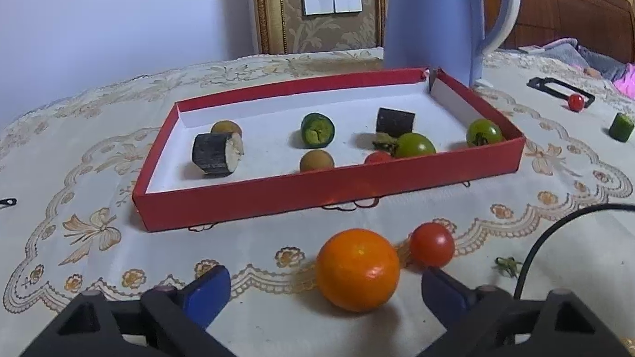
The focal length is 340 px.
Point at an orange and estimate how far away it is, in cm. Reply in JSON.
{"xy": [358, 270], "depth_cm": 15.8}
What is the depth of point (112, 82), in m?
0.81
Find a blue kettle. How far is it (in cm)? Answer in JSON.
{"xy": [433, 0], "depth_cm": 37.2}
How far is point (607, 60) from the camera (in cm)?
111.5
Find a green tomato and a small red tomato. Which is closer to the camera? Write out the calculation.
Green tomato: at (415, 145), depth ≈ 25.6 cm
Small red tomato: at (432, 244), depth ≈ 18.5 cm
Compare the depths: 18.5 < 25.6
Closer to the camera: small red tomato
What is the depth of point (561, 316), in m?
0.08
